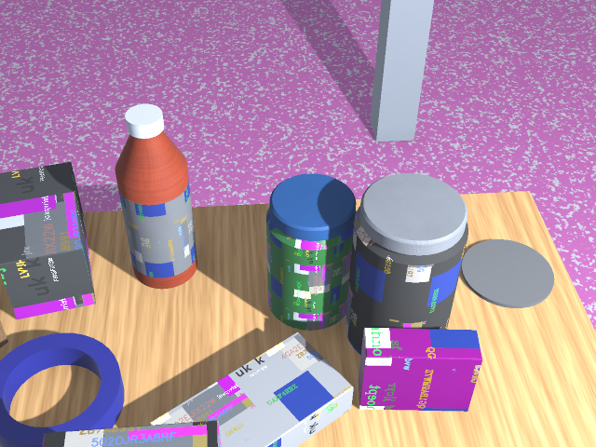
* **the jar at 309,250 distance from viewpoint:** 61.8 centimetres.
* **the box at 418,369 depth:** 59.6 centimetres.
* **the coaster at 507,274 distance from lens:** 74.2 centimetres.
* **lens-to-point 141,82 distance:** 229.9 centimetres.
